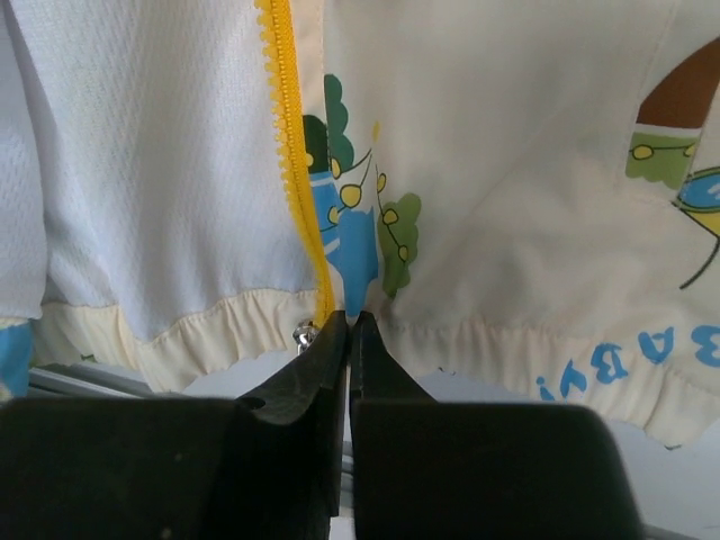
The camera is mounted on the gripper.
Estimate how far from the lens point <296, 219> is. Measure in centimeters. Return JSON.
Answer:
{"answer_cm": 13.0}
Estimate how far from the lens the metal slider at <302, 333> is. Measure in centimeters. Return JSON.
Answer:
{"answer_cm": 15.6}
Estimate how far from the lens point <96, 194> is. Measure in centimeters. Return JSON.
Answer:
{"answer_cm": 12.3}
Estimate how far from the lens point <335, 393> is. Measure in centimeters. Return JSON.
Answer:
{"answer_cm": 8.1}
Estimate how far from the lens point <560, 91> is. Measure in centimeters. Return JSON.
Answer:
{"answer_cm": 11.0}
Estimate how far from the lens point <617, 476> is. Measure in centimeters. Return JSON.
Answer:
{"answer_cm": 3.1}
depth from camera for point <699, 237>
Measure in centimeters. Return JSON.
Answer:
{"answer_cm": 12.3}
